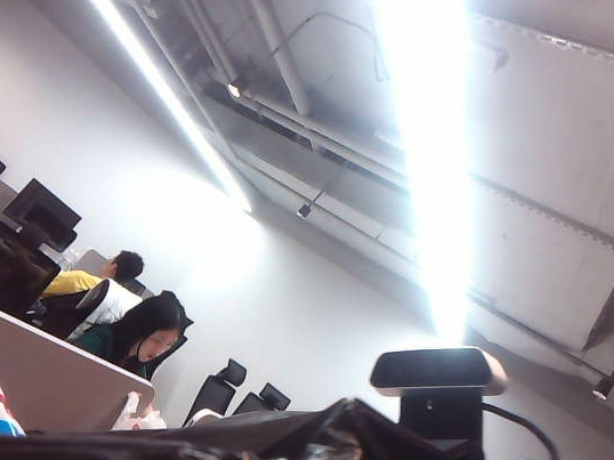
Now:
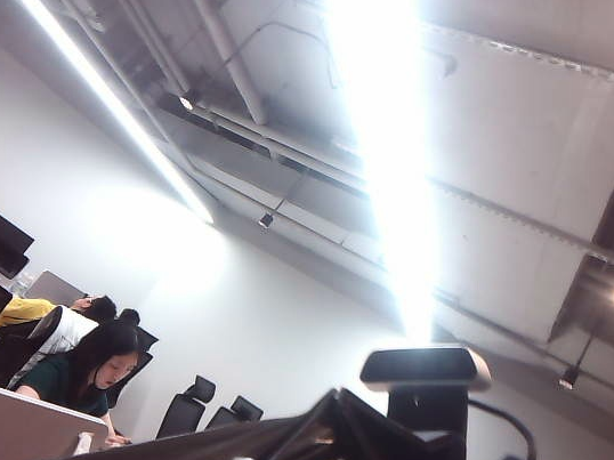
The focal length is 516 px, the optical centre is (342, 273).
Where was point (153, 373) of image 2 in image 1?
[187, 355]
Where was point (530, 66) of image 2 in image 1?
[583, 62]
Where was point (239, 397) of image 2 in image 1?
[267, 384]
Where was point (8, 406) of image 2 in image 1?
[66, 358]
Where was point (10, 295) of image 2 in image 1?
[58, 268]
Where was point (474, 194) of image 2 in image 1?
[516, 193]
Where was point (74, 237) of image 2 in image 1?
[119, 218]
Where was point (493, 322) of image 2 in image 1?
[528, 327]
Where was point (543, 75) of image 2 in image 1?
[597, 73]
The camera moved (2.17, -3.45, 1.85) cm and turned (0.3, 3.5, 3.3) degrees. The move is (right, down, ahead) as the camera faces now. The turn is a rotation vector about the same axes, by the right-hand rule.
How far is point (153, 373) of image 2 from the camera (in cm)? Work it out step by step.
Match in image 1: (187, 355)
Lens distortion: small
Without the rotation = (187, 355) rotated by (-0.3, -3.5, -3.3) degrees = (157, 369)
Shift in x = 157 - 153 = 4 px, too small to triangulate
Depth by eye: about 509.4 cm
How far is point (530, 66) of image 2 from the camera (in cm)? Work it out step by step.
Match in image 1: (583, 62)
Lens distortion: small
Without the rotation = (583, 62) rotated by (-0.3, -3.5, -3.3) degrees = (533, 58)
Shift in y = 58 - 66 = -8 px, too small to triangulate
Depth by eye: about 196.1 cm
